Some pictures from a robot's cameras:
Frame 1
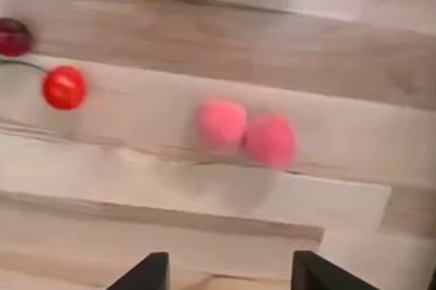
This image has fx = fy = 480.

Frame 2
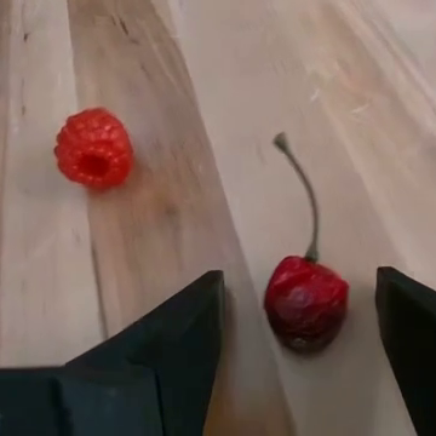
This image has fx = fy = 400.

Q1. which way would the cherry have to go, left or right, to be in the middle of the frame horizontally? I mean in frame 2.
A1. left

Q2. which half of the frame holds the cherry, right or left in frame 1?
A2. left

